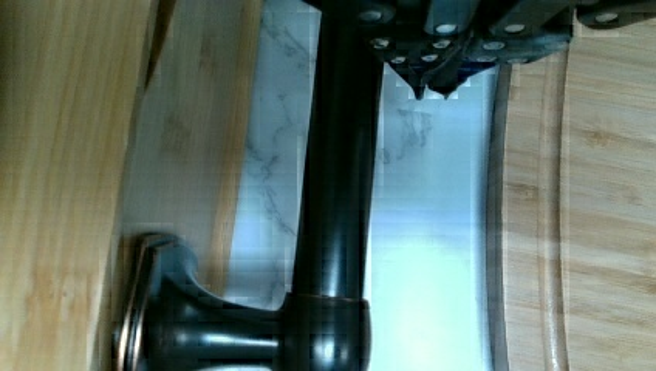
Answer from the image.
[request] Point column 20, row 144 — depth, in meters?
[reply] The depth is 0.096 meters.
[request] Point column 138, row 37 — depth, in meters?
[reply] The depth is 0.100 meters.
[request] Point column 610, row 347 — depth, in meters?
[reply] The depth is 0.195 meters.
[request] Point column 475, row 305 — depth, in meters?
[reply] The depth is 0.211 meters.
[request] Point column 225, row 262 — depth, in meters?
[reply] The depth is 0.210 meters.
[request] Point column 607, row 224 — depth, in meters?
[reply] The depth is 0.204 meters.
